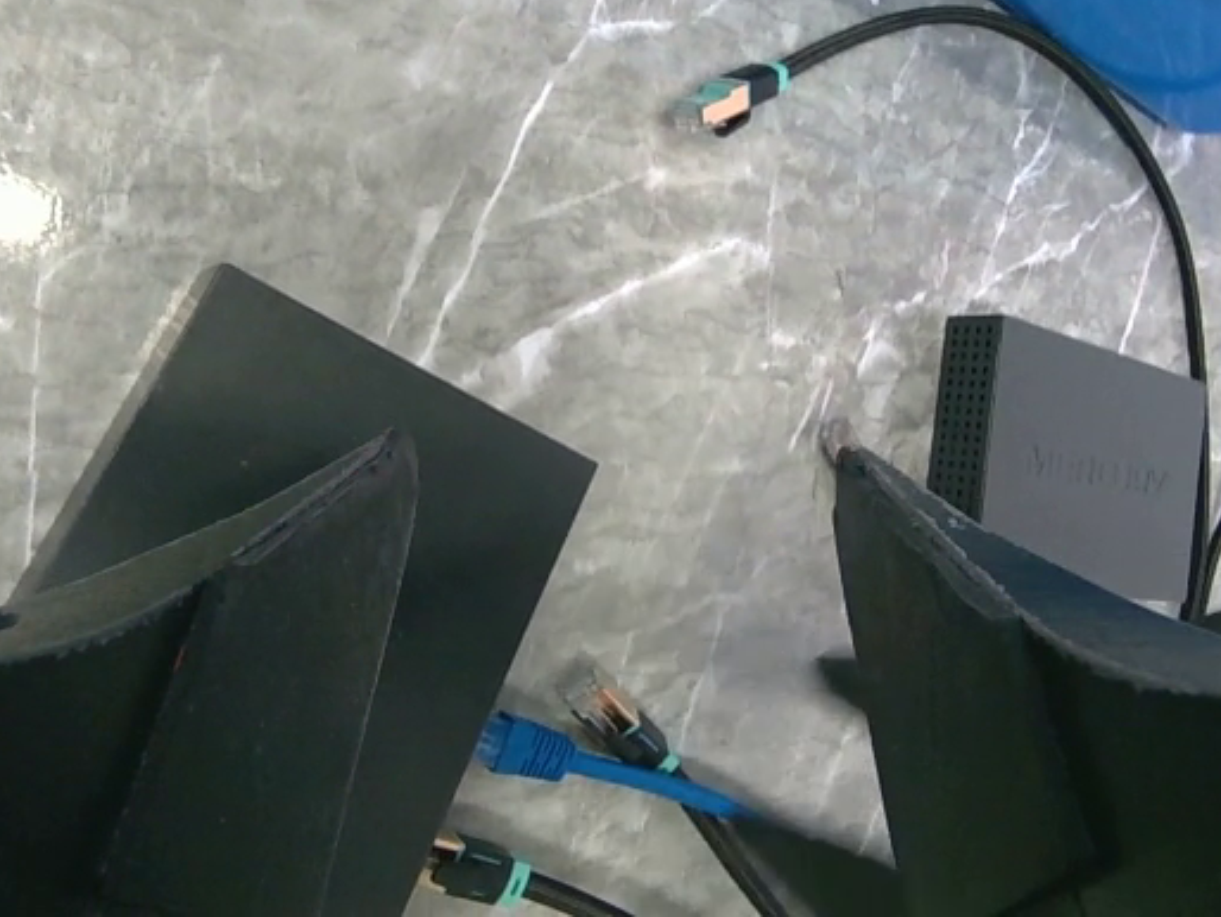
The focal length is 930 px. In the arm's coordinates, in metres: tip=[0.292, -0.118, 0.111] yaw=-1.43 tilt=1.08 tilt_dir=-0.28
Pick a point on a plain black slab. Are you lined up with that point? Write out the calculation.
Plain black slab: at (260, 388)
Spot straight below the gripper: (435, 443)
Error right in the image ≈ -0.038 m
Error up in the image ≈ 0.011 m
Image right, in the arm's axes = (cos(yaw), sin(yaw)) = (cos(-1.43), sin(-1.43)) = (0.140, -0.990)
Image up, in the arm's axes = (-sin(yaw), cos(yaw)) = (0.990, 0.140)
Move = error right × image right + error up × image up = -0.038 × (0.140, -0.990) + 0.011 × (0.990, 0.140) = (0.006, 0.039) m
New position = tip + move = (0.292, -0.118) + (0.006, 0.039) = (0.298, -0.079) m
Length of the move = √(0.006² + 0.039²) = 0.039 m
Lined up (within 0.02 m)? 0.039 ≥ 0.02, so no
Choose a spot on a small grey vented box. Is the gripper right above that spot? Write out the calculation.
Small grey vented box: at (1067, 443)
Spot straight below the gripper: (435, 443)
Error right in the image ≈ 0.254 m
Error up in the image ≈ -0.003 m
Image right, in the arm's axes = (cos(yaw), sin(yaw)) = (cos(-1.43), sin(-1.43)) = (0.140, -0.990)
Image up, in the arm's axes = (-sin(yaw), cos(yaw)) = (0.990, 0.140)
Move = error right × image right + error up × image up = 0.254 × (0.140, -0.990) + (-0.003) × (0.990, 0.140) = (0.033, -0.252) m
New position = tip + move = (0.292, -0.118) + (0.033, -0.252) = (0.325, -0.370) m
Length of the move = √(0.033² + (-0.252)²) = 0.254 m
Lined up (within 0.02 m)? 0.254 ≥ 0.02, so no
